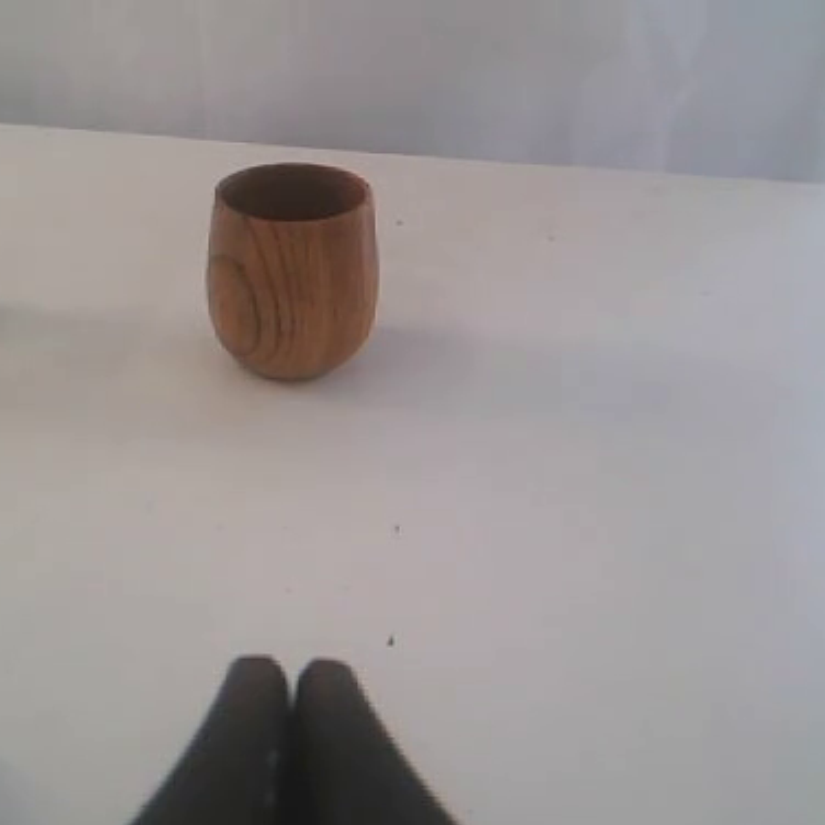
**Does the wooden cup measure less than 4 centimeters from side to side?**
Nope.

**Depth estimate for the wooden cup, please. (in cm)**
About 46.5 centimeters.

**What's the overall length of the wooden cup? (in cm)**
About 10.7 centimeters.

